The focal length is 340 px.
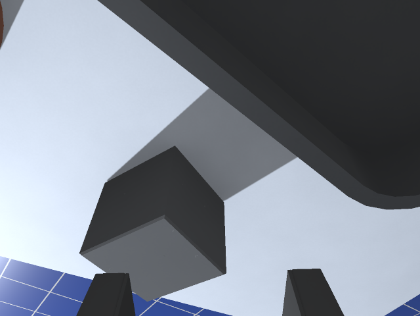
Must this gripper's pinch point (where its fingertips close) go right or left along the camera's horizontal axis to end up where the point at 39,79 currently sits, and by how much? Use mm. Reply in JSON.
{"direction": "left", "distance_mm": 66}

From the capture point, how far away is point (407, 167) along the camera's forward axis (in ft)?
0.455

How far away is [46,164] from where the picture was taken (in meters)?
0.160

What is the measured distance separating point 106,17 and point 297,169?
102 mm

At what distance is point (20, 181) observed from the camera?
0.167 meters

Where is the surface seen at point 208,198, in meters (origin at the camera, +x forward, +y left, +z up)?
(0.158, 0.001, -0.019)

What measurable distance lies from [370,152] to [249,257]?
0.093 m

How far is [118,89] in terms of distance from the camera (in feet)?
0.445

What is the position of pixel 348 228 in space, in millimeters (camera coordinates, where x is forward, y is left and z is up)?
(186, -75, -38)

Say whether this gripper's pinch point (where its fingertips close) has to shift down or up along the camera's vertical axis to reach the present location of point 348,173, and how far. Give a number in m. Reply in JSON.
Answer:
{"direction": "up", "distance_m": 0.030}

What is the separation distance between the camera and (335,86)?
0.429 feet

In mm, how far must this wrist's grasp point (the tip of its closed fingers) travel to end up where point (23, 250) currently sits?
158

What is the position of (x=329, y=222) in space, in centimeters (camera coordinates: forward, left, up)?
(18.3, -6.4, -3.4)

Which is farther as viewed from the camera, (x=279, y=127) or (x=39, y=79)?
(x=39, y=79)

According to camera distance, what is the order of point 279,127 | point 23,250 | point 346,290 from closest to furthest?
1. point 279,127
2. point 23,250
3. point 346,290

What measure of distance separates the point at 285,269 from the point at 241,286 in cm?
3.2

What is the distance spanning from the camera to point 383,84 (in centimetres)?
13.0

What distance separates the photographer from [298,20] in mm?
116

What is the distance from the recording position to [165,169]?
0.142 meters

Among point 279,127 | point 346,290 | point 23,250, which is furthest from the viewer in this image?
point 346,290

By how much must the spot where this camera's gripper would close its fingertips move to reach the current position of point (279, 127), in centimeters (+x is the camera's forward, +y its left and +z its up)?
(2.2, -2.2, 4.5)

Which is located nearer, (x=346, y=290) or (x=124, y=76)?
(x=124, y=76)

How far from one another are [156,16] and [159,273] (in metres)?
0.099

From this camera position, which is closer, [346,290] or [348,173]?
[348,173]

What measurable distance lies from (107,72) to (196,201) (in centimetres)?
6.3

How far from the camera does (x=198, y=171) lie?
0.531 feet
